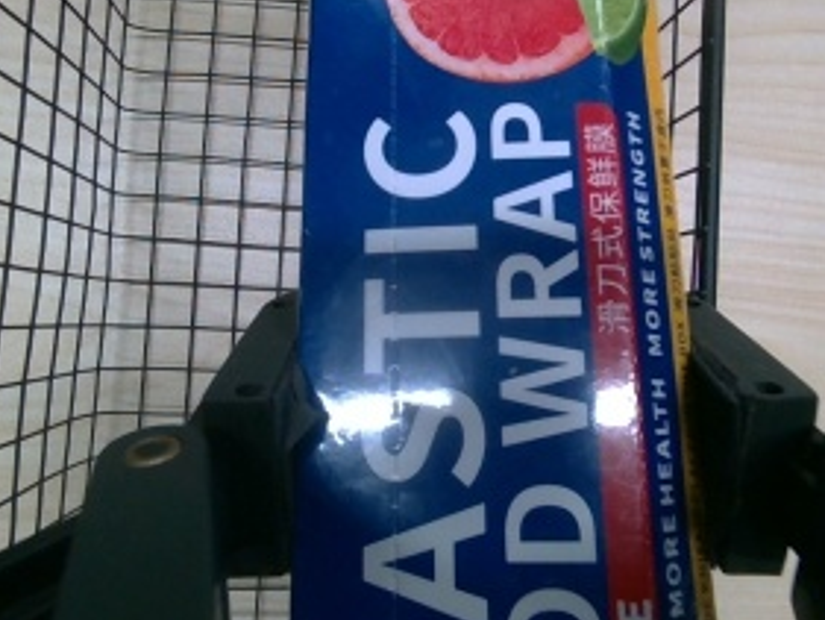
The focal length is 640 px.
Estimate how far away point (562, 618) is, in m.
0.072
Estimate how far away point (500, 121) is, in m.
0.086
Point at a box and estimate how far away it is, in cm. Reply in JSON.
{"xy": [494, 492], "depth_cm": 7.6}
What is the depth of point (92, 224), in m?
0.178
